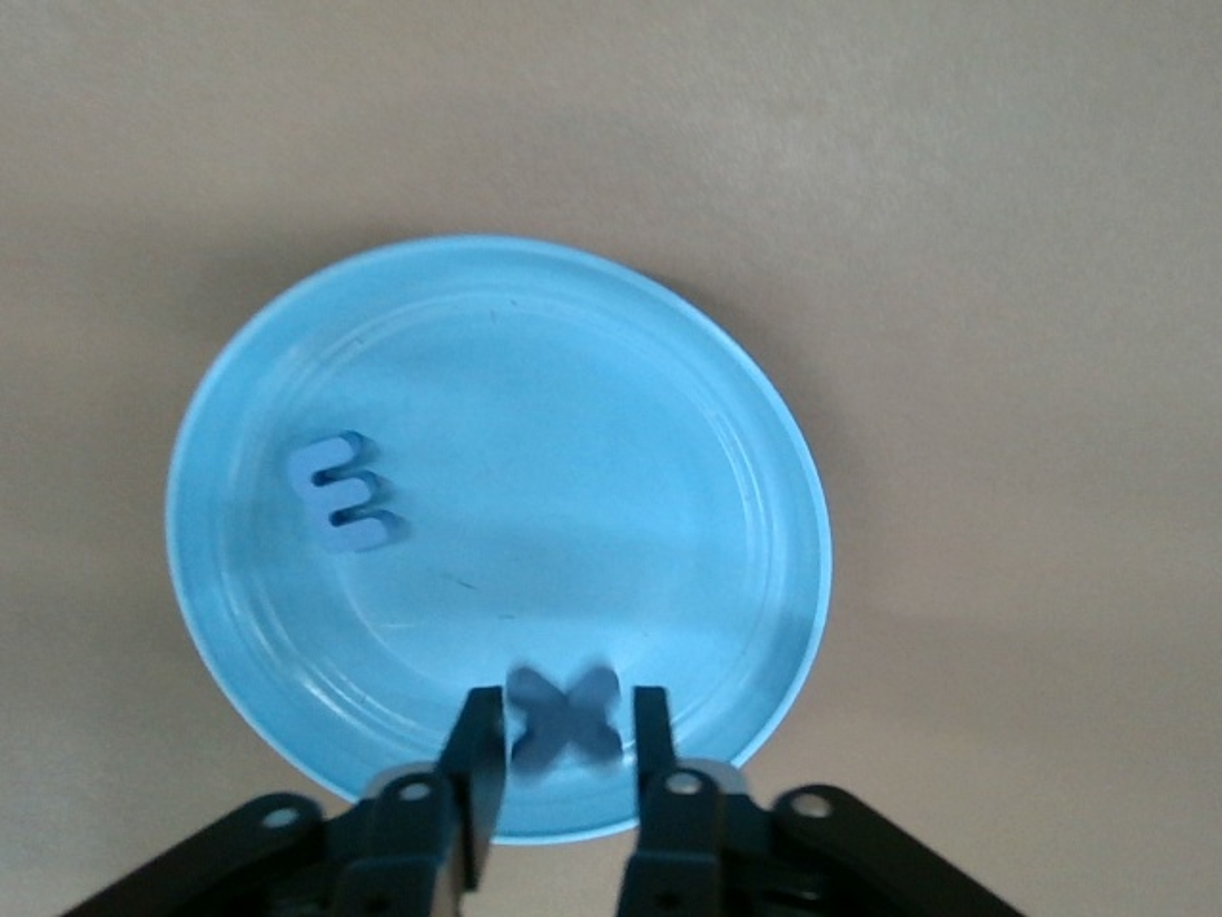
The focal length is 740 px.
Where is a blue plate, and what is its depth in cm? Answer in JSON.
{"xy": [579, 495], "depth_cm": 22.9}
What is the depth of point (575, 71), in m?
0.20
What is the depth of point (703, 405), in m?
0.21
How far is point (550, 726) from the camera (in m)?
0.20
